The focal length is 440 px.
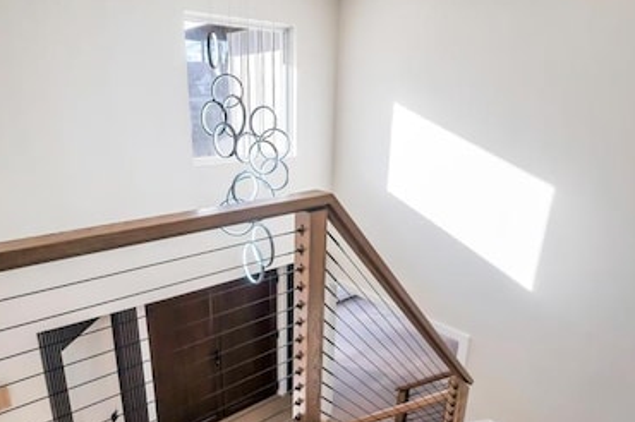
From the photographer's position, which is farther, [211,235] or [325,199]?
[211,235]

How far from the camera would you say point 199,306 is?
15.2ft

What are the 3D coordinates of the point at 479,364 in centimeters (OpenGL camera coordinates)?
(144, -140, -403)

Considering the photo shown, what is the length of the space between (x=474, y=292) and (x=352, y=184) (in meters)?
1.68

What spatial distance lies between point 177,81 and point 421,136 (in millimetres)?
2177

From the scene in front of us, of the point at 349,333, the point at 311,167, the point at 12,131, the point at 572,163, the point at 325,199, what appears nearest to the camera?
the point at 325,199

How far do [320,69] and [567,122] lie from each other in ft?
7.67

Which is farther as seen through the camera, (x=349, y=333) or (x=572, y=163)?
(x=349, y=333)

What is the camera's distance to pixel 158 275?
3.68m

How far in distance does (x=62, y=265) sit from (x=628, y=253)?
13.1ft

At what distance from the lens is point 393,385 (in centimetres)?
601

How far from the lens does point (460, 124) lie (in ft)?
12.9

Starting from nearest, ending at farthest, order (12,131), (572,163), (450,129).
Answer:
(12,131) → (572,163) → (450,129)

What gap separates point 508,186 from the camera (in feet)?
12.1

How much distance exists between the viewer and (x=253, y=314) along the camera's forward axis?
5205 millimetres

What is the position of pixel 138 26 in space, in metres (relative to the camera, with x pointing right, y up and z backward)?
(-1.34, 1.35, -3.32)

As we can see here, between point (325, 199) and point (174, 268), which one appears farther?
point (174, 268)

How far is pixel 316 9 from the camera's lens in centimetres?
450

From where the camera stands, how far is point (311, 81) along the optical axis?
183 inches

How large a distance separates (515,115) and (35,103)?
345 centimetres

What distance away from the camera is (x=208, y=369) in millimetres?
4918

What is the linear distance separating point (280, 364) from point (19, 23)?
4.23 meters

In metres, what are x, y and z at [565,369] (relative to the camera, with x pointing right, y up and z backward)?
(1.90, -1.25, -3.51)
